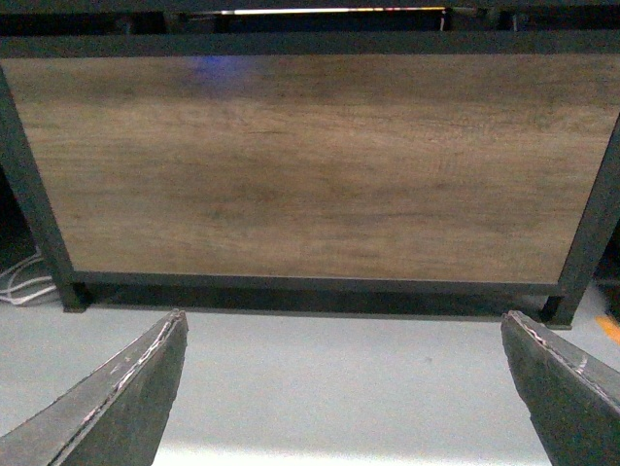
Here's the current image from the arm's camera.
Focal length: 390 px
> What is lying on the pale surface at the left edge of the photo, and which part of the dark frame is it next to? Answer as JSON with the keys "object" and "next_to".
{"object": "white cables", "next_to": "left leg of the dark frame"}
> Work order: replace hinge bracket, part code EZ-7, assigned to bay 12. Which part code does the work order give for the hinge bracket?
The part code is EZ-7.
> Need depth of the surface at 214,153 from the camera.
631 mm.
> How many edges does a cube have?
Twelve edges
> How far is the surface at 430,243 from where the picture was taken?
701 mm.
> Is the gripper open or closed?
It is open.
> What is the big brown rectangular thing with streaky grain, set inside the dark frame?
It is a wood panel.
